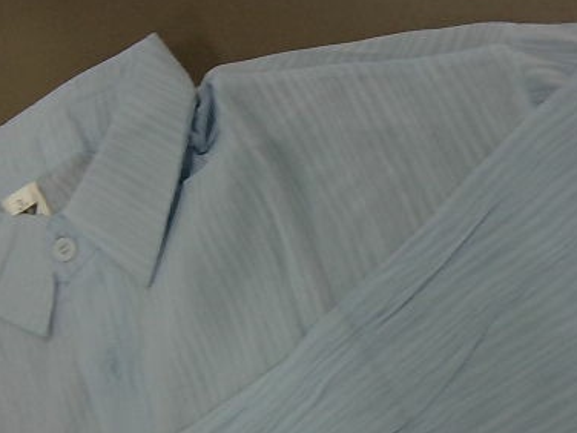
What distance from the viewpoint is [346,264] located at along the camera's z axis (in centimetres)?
32.4

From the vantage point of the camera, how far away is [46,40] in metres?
0.41

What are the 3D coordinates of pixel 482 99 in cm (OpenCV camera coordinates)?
(8.5, -5.2, 30.5)

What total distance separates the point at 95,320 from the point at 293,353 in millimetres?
111

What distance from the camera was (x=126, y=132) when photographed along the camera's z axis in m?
0.37

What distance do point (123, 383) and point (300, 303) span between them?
10.3cm

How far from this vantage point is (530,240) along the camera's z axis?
28.9 cm

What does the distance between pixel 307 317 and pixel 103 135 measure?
0.486 ft

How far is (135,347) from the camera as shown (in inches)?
14.36

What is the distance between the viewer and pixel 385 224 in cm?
31.8

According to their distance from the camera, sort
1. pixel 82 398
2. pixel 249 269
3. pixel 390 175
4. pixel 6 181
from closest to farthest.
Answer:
pixel 390 175 < pixel 249 269 < pixel 82 398 < pixel 6 181

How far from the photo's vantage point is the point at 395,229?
0.32m

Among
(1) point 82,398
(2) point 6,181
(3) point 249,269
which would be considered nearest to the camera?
(3) point 249,269

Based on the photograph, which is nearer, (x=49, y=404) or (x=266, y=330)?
(x=266, y=330)

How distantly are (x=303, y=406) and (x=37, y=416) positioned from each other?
150mm

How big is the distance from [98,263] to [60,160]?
60mm

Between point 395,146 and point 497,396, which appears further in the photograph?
point 395,146

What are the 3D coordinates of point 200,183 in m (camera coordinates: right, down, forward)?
(-0.043, -0.016, 0.357)

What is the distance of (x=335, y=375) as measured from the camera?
1.049 ft

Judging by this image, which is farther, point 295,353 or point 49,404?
point 49,404

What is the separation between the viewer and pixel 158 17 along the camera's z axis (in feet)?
1.24

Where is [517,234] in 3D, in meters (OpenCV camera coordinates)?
(0.097, 0.007, 0.292)

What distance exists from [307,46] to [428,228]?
10.7cm
